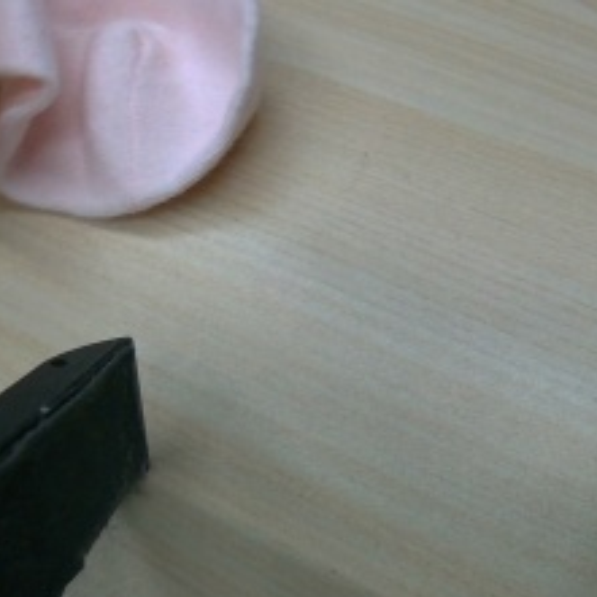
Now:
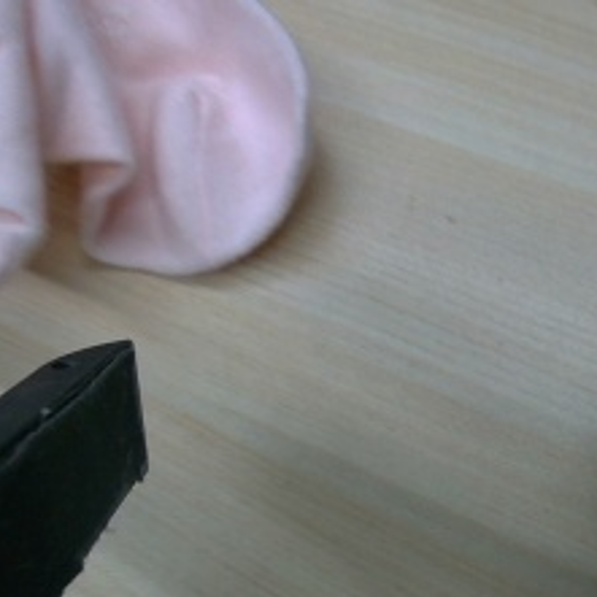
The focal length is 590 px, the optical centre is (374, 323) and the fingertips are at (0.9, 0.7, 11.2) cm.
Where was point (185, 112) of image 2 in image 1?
[123, 46]
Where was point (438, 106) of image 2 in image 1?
[395, 70]
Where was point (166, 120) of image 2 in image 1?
[101, 52]
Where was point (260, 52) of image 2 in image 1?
[214, 2]
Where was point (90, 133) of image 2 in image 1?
[9, 44]
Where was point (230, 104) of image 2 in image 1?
[176, 52]
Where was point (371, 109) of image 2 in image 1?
[324, 69]
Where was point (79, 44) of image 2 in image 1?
out of view
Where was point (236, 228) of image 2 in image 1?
[169, 166]
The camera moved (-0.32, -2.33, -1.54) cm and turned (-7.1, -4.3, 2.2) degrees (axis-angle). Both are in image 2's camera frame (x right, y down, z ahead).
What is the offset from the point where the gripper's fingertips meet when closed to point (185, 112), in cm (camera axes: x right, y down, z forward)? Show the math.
In image 1: (123, 46)
Lens distortion: small
Without the rotation = (123, 46) rotated by (7.1, 4.3, -2.2) degrees = (147, -29)
Shift in y = -29 - 112 = -141 px
Pixels from centre = -29 - 323 = -352 px
Depth = (focal length * move down - pixels from centre * move ahead) / shift = (590 * (-2.33) - (-352) * (-1.54)) / (-141) = (-1374.7 - 542.08) / (-141) = -1916.78 / (-141) = 13.6 cm
Right of the camera = (x - centre x) * depth / focal length = (185 - 374) * 13.6 / 590 = -4.4 cm
Down from the camera = (y - centre y) * depth / focal length = (112 - 323) * 13.6 / 590 = -4.9 cm
From the fingertips = (right, down, depth) - fingertips = (-4.4, -4.9, 13.6) - (0.9, 0.7, 11.2) = (-5.3, -5.6, 2.4) cm
Would closing now pinch that exact spot? no
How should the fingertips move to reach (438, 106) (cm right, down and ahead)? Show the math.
In image 1: (395, 70)
Lens distortion: small
Without the rotation = (395, 70) rotated by (7.1, 4.3, -2.2) degrees = (430, -25)
Shift in y = -25 - 106 = -131 px
Pixels from centre = -25 - 323 = -348 px
Depth = (focal length * move down - pixels from centre * move ahead) / shift = (590 * (-2.33) - (-348) * (-1.54)) / (-131) = (-1374.7 - 535.92) / (-131) = -1910.62 / (-131) = 14.6 cm
Right of the camera = (x - centre x) * depth / focal length = (438 - 374) * 14.6 / 590 = 1.6 cm
Down from the camera = (y - centre y) * depth / focal length = (106 - 323) * 14.6 / 590 = -5.4 cm
From the fingertips = (right, down, depth) - fingertips = (1.6, -5.4, 14.6) - (0.9, 0.7, 11.2) = (0.7, -6.1, 3.4) cm
Would closing now pinch that exact spot? no
